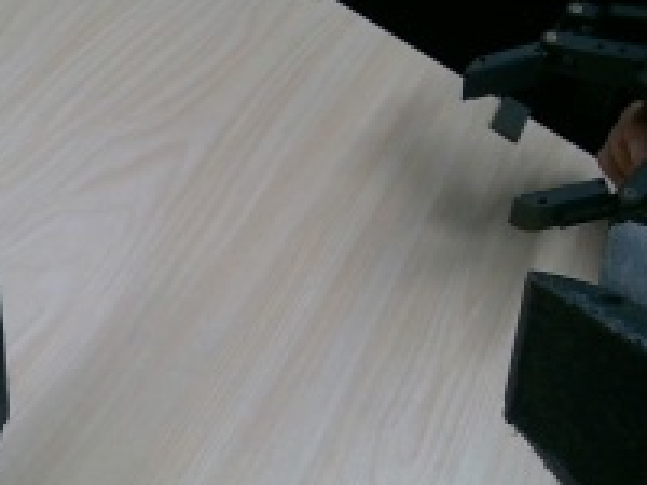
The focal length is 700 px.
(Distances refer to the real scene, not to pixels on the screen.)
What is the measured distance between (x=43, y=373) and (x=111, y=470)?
46mm

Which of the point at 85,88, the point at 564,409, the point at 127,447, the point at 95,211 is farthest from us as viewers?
the point at 85,88

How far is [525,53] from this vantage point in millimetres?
386

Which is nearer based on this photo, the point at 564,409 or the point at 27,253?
the point at 564,409

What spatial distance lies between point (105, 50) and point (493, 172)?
252mm

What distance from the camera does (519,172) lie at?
1.585 ft

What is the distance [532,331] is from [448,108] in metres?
0.419

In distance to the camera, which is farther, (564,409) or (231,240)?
(231,240)

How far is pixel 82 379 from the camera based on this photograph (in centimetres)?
25.9

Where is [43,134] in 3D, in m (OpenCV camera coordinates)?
(-0.138, -0.054, 0.330)

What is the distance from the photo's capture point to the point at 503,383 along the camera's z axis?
0.355 metres

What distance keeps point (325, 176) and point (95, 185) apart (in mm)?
132

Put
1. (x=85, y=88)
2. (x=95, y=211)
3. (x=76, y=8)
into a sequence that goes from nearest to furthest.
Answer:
(x=95, y=211) → (x=85, y=88) → (x=76, y=8)

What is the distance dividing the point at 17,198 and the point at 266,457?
0.158 meters

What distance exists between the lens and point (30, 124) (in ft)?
1.082

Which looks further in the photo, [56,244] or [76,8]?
[76,8]

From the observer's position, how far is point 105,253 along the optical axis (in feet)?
0.988

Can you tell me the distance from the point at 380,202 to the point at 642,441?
32.9 cm

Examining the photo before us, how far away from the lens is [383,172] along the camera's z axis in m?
0.424

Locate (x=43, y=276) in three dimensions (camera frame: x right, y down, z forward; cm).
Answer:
(-11.8, 1.4, 28.0)

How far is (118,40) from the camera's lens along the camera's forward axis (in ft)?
1.312

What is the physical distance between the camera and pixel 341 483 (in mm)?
282

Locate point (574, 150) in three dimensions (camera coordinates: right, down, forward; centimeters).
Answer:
(17.0, -6.4, 52.9)
